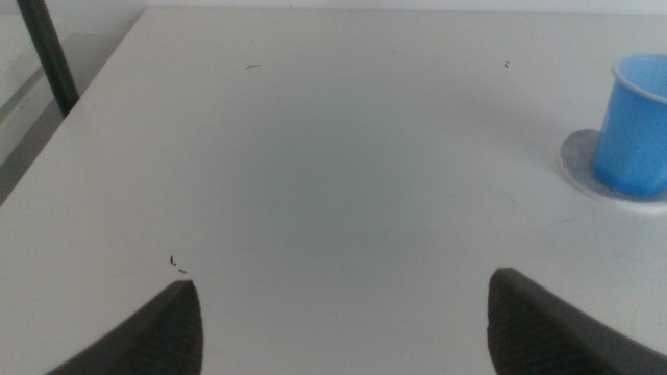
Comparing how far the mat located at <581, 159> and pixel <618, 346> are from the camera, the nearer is pixel <618, 346>.
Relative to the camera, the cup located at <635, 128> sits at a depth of 30 centimeters.
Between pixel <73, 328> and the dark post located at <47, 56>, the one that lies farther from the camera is the dark post located at <47, 56>.
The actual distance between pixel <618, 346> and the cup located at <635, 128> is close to 27 centimeters.
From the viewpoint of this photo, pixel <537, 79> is 45 centimeters away.
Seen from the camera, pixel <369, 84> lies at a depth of 45 centimeters.
